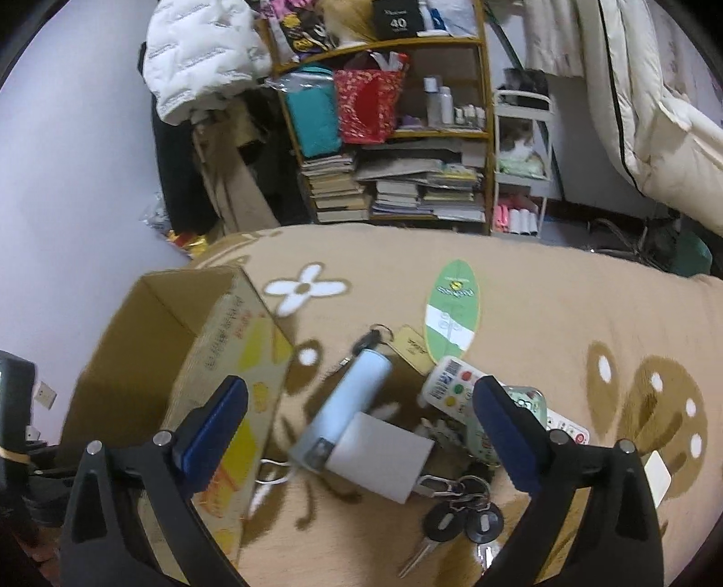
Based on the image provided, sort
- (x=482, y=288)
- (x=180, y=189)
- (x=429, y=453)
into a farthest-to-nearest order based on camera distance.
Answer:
(x=180, y=189) > (x=482, y=288) > (x=429, y=453)

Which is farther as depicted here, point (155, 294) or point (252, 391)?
point (155, 294)

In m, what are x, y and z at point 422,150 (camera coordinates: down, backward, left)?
(-0.515, -0.895, -0.218)

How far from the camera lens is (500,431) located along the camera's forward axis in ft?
0.250

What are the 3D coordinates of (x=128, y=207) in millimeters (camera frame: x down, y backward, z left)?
(-344, -778, 913)

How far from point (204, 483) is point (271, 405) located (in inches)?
6.22

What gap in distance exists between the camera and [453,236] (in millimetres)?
363

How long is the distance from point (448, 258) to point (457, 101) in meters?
0.861

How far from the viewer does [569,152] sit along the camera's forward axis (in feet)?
2.661

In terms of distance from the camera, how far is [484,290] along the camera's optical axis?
278mm

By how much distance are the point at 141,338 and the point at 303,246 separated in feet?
0.856

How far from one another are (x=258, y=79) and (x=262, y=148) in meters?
0.330

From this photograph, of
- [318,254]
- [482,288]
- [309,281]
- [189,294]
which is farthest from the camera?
[318,254]

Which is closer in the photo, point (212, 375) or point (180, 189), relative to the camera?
point (212, 375)

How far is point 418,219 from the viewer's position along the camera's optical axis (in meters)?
1.014

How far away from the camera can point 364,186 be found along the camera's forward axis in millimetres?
981

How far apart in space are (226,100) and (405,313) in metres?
0.945

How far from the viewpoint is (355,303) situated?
296 mm

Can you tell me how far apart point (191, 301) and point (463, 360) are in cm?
25.2

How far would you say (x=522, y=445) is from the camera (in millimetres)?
63

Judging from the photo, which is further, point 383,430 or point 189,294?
point 189,294

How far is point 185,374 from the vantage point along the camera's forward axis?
123 millimetres

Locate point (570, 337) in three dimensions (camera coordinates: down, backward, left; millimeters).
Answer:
(42, -215, -203)
